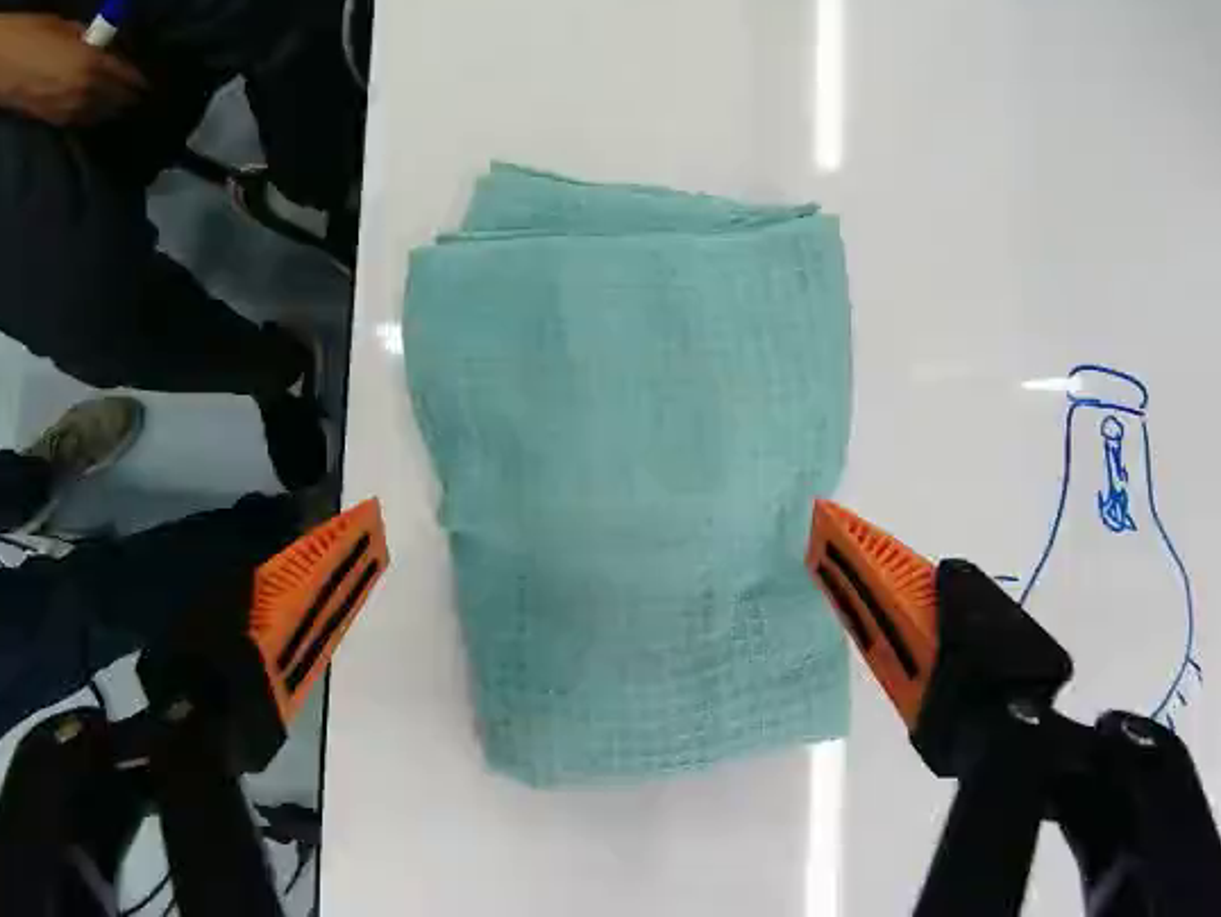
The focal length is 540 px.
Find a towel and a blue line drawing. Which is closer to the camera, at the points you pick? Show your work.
Towel: at (638, 486), depth: about 22.3 cm
Blue line drawing: at (1115, 486), depth: about 25.1 cm
Comparison: 22.3 < 25.1
Answer: towel
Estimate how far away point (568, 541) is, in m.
0.22
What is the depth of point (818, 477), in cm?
23.2
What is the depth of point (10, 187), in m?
0.42
